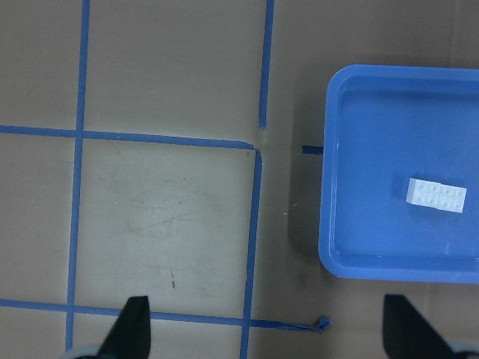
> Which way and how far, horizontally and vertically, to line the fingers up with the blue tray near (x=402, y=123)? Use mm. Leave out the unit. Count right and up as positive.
+200, +72
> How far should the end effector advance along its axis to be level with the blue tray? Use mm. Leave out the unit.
344
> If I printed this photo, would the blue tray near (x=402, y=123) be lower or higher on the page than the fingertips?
higher
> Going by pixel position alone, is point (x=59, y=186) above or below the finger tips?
above
